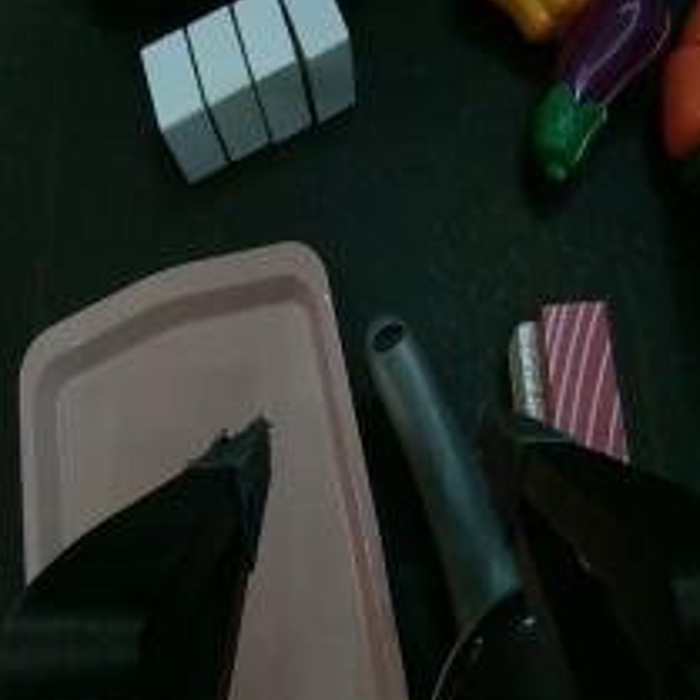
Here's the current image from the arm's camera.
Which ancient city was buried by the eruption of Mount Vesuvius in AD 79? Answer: Pompeii was buried by that eruption, along with nearby towns such as Herculaneum.
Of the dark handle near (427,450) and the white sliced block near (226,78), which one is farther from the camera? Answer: The white sliced block
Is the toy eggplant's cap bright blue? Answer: No, the eggplant's cap is green.
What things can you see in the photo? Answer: There is a pink tray, a white block in slices, a grey handle attached to something dark, a red striped item, a toy eggplant, and parts of yellow and orange toys.
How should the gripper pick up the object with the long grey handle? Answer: Close the jaws across the handle.
